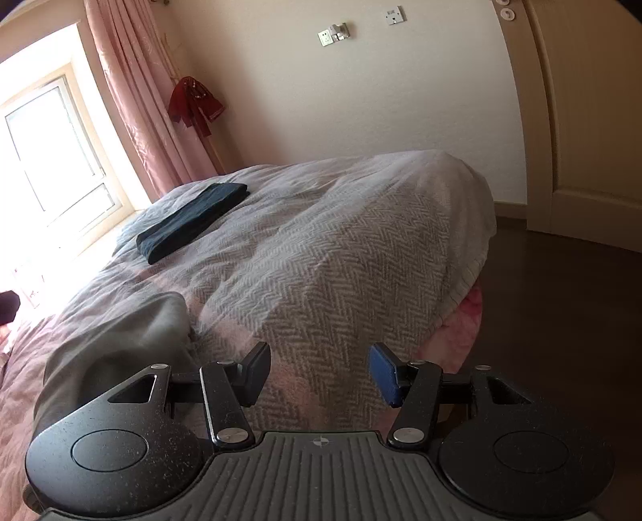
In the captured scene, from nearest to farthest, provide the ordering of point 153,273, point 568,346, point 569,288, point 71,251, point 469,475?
1. point 469,475
2. point 153,273
3. point 568,346
4. point 569,288
5. point 71,251

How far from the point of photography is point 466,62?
88.3cm

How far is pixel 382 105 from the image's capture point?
50.26 inches

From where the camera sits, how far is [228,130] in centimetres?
205.8

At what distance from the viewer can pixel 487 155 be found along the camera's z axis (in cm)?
111.4

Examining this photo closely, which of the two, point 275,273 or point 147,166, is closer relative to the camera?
point 275,273

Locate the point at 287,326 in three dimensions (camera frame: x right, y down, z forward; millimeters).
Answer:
(-30, 44, 281)

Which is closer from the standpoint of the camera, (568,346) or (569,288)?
(568,346)

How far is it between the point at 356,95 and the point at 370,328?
1.41m

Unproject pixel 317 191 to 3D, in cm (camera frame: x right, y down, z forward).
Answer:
(-0.3, -17.2, 57.0)

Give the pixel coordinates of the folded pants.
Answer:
[193, 221]

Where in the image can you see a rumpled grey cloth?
[116,345]

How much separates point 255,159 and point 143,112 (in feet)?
3.08

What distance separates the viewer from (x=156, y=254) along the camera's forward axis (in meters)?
0.63

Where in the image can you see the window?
[52,152]

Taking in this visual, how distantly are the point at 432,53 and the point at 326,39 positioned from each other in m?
0.55

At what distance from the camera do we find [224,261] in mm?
479

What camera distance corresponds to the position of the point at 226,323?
0.32 metres

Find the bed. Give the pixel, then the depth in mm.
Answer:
[321, 249], 340 mm

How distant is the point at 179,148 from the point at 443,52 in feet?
5.80

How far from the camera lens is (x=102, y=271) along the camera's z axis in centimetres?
85.8
